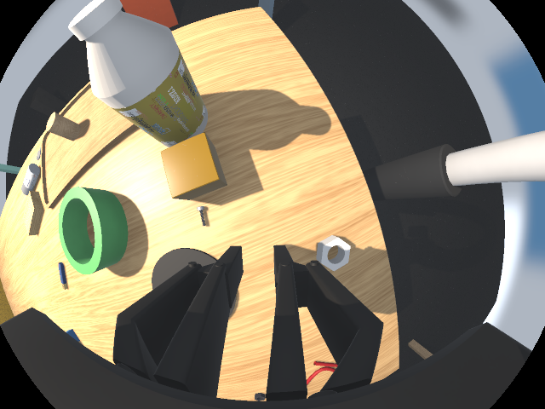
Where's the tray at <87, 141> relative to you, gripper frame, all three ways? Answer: 264 millimeters left; 134 millimeters up; 42 millimeters forward
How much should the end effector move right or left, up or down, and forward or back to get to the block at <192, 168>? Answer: 55 millimeters left; 71 millimeters up; 11 millimeters forward
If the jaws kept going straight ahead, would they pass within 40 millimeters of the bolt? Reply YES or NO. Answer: NO
